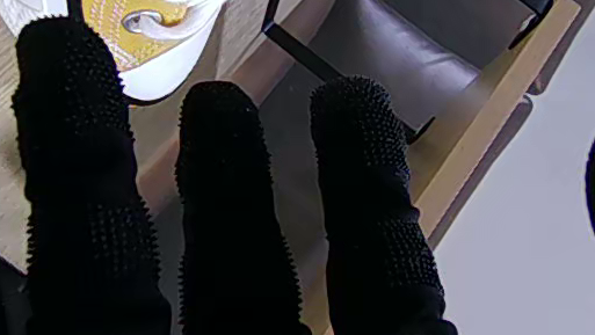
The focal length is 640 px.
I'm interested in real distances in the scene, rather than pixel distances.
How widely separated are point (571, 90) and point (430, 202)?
0.359m

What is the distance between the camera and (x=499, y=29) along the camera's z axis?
590 millimetres

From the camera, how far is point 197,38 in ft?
0.703

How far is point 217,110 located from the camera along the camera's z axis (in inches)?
4.45

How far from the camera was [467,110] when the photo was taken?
32.8cm

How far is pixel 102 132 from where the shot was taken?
88 mm

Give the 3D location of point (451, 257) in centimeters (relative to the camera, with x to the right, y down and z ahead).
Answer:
(12.1, 7.1, 53.3)

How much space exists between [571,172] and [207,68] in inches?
12.76

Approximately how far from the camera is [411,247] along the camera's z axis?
0.360 feet

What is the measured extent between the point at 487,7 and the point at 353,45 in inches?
5.22

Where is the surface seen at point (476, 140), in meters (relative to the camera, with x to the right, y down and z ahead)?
(0.081, -0.013, 0.302)

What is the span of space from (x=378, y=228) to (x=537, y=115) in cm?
50.6

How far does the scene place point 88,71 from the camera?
0.088 metres

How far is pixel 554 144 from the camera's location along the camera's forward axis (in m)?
0.568

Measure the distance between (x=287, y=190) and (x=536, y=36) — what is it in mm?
245

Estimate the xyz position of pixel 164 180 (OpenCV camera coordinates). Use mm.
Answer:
(-104, 9, 488)

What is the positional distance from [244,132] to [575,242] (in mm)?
495

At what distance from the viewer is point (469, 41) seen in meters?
0.585
